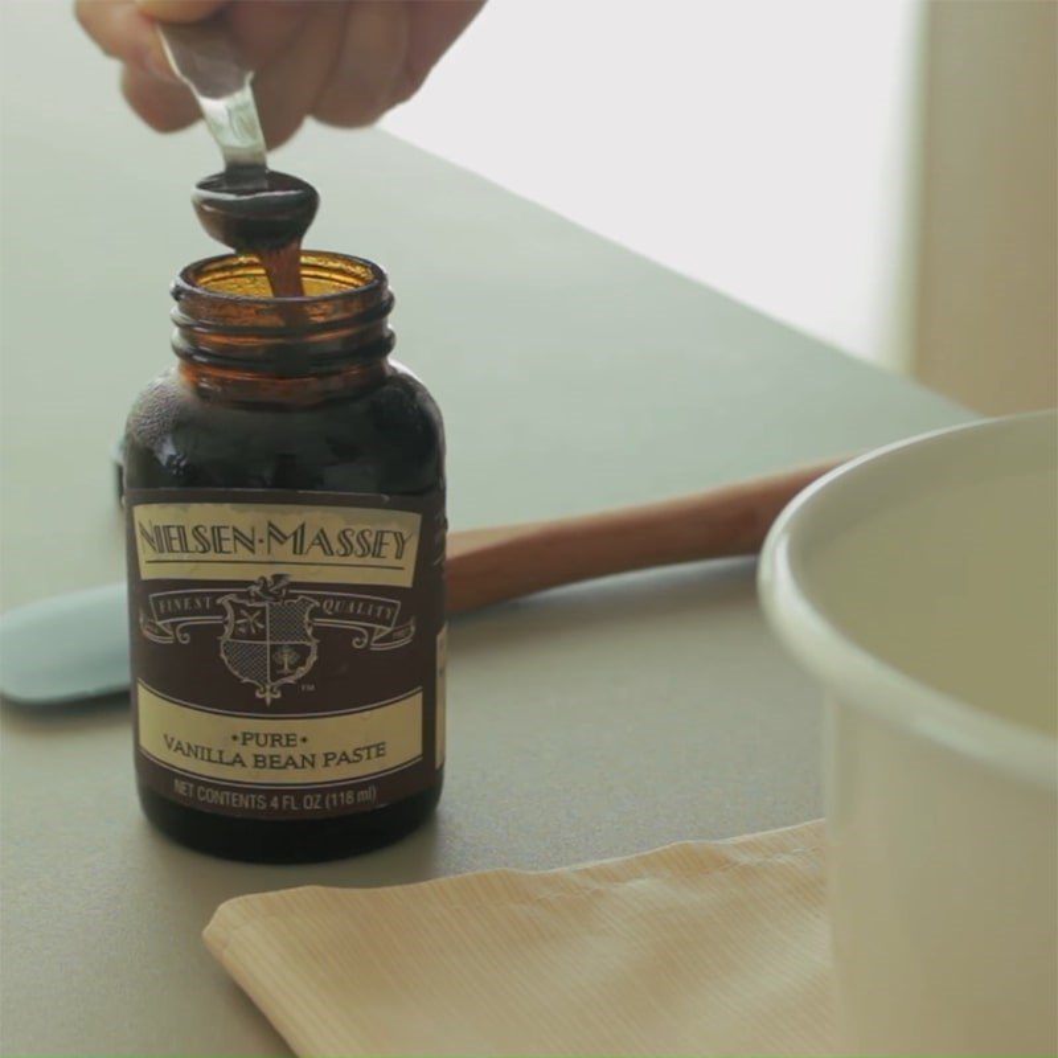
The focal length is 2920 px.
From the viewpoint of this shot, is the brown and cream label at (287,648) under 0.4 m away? No
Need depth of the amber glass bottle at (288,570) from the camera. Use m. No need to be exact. 0.51 m or so.
